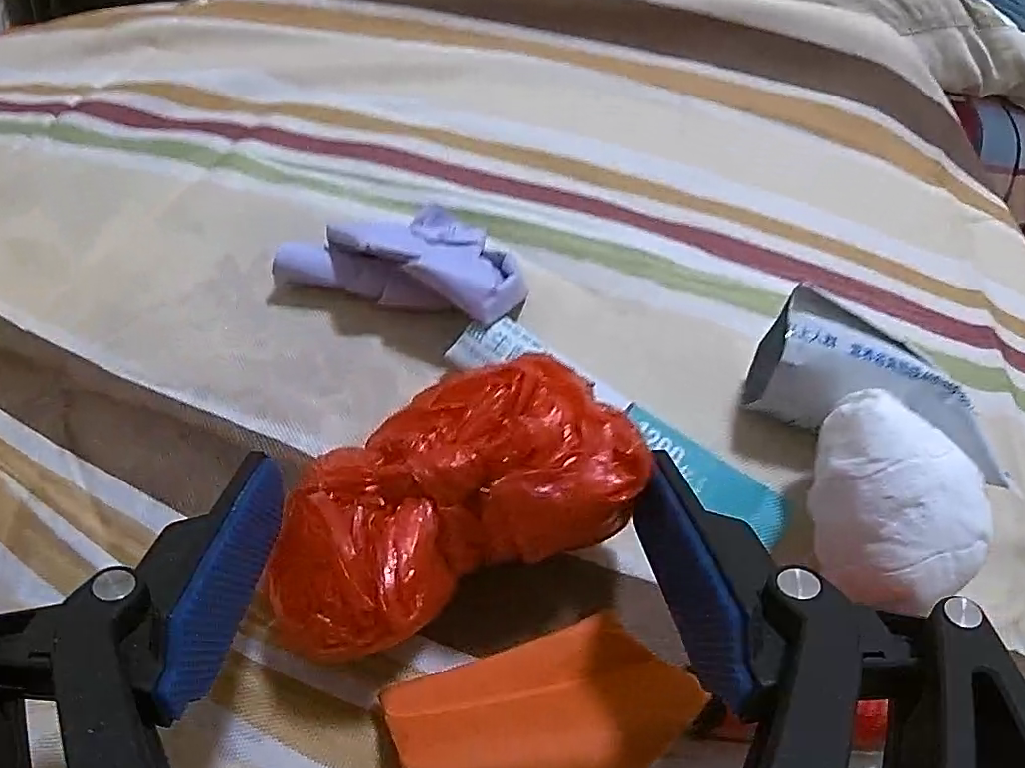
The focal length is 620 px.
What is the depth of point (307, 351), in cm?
16.4
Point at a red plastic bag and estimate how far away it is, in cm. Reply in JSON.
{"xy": [505, 462], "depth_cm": 10.3}
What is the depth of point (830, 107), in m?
0.246
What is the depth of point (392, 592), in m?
0.093
